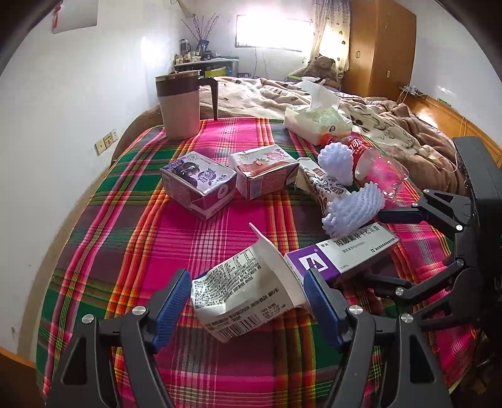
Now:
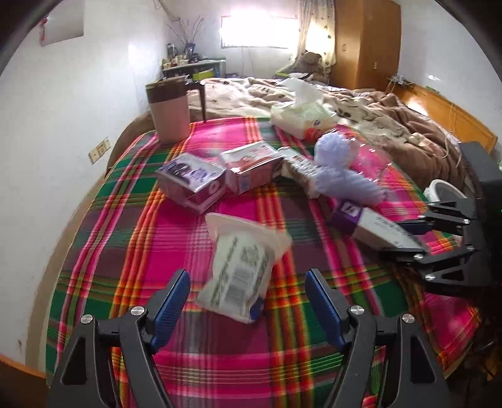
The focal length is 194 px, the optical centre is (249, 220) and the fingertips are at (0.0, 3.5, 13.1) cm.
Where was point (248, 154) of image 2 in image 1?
[261, 157]
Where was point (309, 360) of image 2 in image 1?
[314, 384]
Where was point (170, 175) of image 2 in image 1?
[175, 175]
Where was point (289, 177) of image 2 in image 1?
[303, 185]
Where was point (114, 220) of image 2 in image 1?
[113, 218]
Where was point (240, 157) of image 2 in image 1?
[253, 159]
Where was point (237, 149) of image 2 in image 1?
[249, 151]
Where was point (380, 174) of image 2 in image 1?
[395, 188]
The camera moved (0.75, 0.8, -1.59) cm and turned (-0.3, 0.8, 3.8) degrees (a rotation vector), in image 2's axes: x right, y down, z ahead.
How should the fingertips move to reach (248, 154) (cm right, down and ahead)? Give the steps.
Match in image 1: (261, 157)
Lens distortion: small
Without the rotation = (261, 157) rotated by (0.3, -0.8, -3.8) degrees = (254, 155)
Disparity in x = 254 - 248 = 6 px, too small to triangulate
Depth ≈ 23.7 cm
Right of the camera ≈ -0.1 cm
Down from the camera ≈ -8.4 cm
Offset = (right, down, depth) - fingertips = (-0.1, -8.4, 23.7) - (0.0, 3.5, 13.1) = (-0.1, -11.9, 10.6) cm
Between the fingers? no
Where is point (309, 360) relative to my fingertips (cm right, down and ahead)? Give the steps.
Match in image 1: (314, 384)
Lens distortion: too large to triangulate
Depth ≈ 11.1 cm
Right of the camera ≈ 4.5 cm
Down from the camera ≈ 10.4 cm
Offset = (right, down, depth) - fingertips = (4.5, 10.4, 11.1) - (0.0, 3.5, 13.1) = (4.5, 6.9, -2.0) cm
Between the fingers? no
